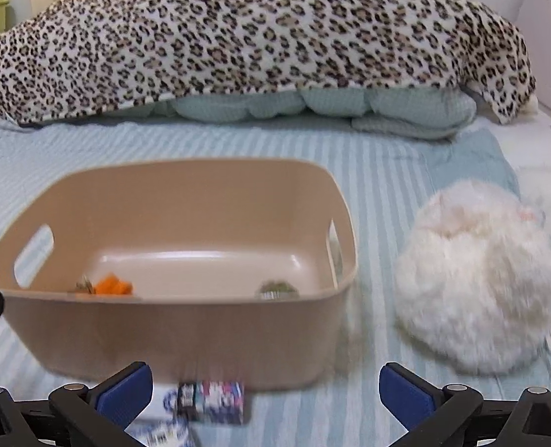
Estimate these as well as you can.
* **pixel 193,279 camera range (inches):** 15.2
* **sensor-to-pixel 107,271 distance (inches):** 15.6
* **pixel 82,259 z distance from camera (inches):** 15.6
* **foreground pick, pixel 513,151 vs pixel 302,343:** pixel 302,343
